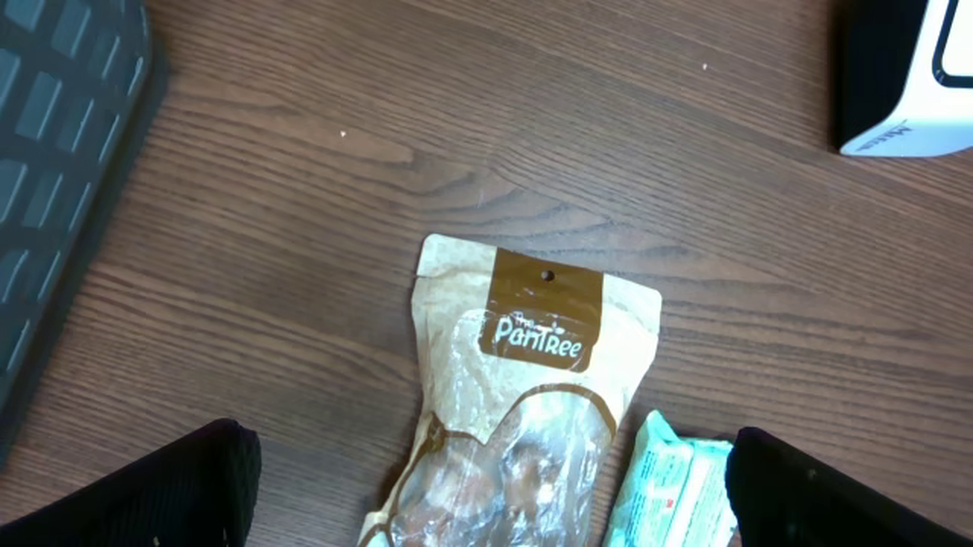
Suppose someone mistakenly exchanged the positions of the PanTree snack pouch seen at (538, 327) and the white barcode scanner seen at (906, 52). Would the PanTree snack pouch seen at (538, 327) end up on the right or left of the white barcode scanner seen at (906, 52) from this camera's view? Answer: right
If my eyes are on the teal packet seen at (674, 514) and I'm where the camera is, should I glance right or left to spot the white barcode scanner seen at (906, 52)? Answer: right
